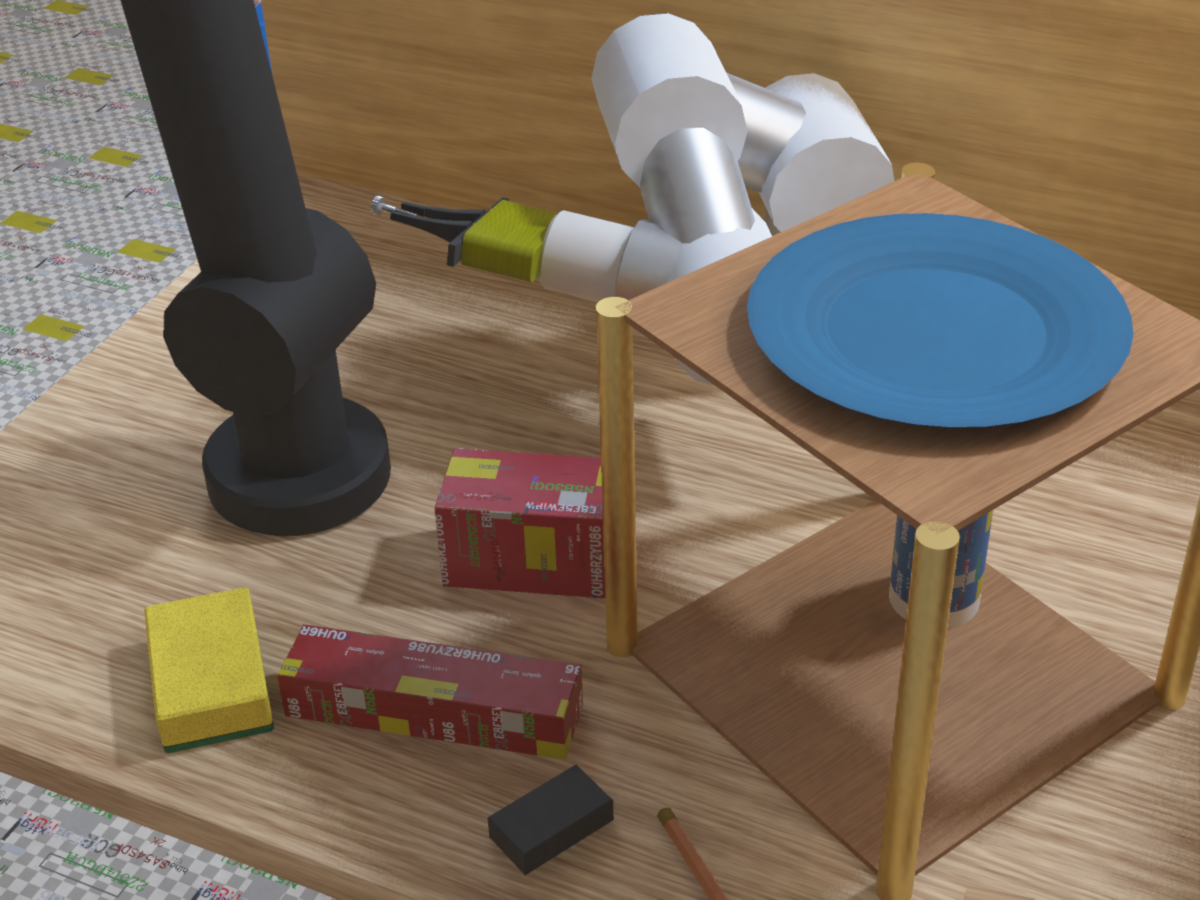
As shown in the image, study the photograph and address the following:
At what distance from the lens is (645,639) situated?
1.229 metres

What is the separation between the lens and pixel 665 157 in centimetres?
129.1

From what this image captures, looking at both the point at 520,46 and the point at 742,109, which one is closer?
the point at 742,109

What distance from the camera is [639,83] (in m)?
1.279

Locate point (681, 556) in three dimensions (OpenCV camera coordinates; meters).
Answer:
(0.060, 0.078, 1.303)

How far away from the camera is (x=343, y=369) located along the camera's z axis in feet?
4.914

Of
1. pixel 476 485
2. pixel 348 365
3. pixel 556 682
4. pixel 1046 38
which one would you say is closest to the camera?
pixel 556 682

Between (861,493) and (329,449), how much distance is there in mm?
403

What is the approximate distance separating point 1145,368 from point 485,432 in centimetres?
58.5

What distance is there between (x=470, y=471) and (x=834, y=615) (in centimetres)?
27.5

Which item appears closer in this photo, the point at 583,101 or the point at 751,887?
the point at 751,887

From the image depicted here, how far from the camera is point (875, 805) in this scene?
1.109 metres

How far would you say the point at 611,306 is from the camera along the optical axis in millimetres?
1057

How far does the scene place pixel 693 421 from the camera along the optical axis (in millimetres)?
1429

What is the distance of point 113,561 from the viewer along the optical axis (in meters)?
1.314

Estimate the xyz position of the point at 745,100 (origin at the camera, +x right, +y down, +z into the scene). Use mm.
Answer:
(108, -260, 1325)

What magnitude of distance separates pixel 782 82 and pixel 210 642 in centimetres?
61.4
